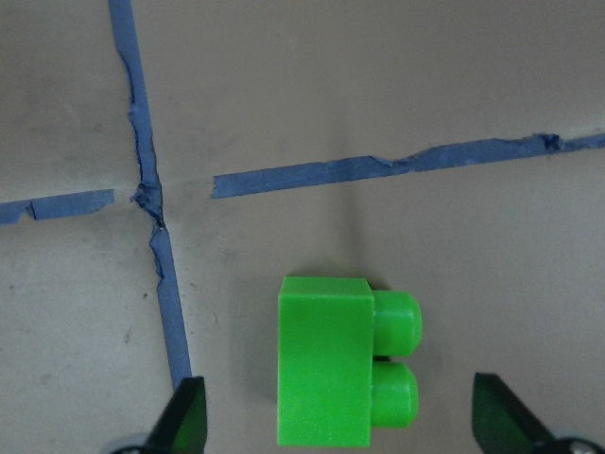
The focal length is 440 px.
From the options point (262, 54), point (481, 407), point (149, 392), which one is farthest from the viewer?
point (149, 392)

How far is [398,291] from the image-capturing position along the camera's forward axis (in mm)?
189

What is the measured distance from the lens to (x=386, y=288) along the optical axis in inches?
7.91

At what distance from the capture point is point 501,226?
0.20 m

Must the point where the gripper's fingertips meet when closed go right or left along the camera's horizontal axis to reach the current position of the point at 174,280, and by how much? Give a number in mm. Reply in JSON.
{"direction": "left", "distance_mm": 72}

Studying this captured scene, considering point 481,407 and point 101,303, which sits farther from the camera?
point 101,303

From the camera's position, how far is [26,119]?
199 millimetres

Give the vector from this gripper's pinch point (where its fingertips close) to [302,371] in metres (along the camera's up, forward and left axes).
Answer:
(0.001, 0.013, 0.013)

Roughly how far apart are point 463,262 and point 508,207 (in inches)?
1.22

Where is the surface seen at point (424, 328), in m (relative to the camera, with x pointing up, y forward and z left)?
(-0.047, 0.202, -0.055)

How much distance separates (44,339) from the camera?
0.21 metres

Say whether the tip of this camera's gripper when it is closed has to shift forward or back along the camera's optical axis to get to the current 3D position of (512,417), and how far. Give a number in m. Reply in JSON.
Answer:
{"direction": "back", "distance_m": 0.043}

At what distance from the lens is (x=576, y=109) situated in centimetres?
18.9

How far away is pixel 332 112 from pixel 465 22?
67 millimetres

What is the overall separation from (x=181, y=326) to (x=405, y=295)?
0.341ft

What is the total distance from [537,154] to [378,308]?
9.8 centimetres

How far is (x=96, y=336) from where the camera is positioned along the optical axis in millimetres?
209

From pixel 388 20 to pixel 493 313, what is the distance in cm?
13.8

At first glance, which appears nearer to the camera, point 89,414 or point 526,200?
point 526,200

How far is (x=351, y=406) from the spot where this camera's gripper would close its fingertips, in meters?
0.02

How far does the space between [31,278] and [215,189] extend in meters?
0.10

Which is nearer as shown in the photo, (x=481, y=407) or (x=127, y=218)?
(x=481, y=407)

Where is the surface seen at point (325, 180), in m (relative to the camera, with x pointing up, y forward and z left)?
(0.021, 0.196, -0.009)

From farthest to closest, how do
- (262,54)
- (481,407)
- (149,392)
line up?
(149,392) > (262,54) > (481,407)

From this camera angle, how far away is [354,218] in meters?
0.20

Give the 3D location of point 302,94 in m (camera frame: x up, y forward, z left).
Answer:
(0.058, 0.192, 0.001)

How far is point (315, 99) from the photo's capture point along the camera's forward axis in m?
0.19
